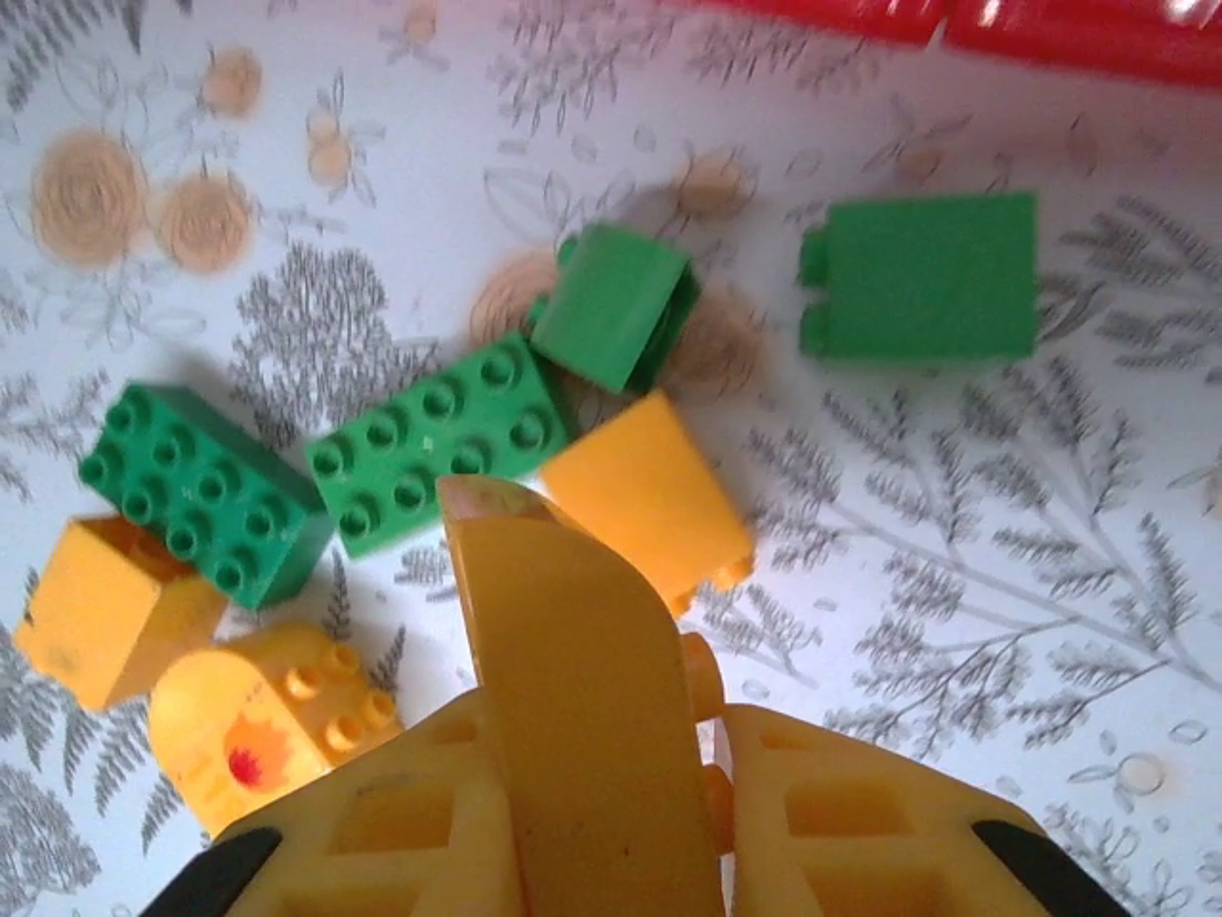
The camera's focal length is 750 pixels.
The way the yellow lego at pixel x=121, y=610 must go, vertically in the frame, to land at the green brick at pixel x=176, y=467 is up.
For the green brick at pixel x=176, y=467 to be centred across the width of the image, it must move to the right.
